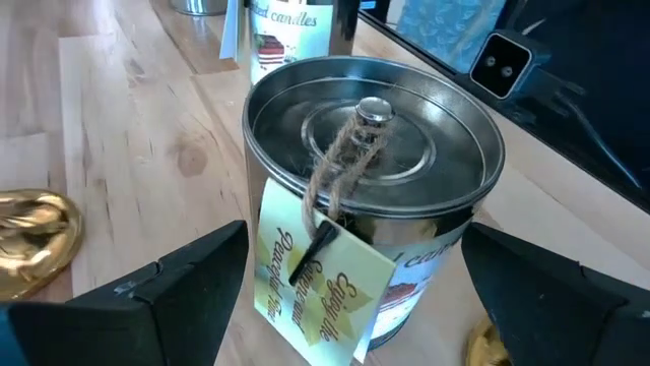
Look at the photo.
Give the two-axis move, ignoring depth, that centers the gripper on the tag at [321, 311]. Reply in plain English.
Slide 12 millimetres to the left and 10 millimetres down.
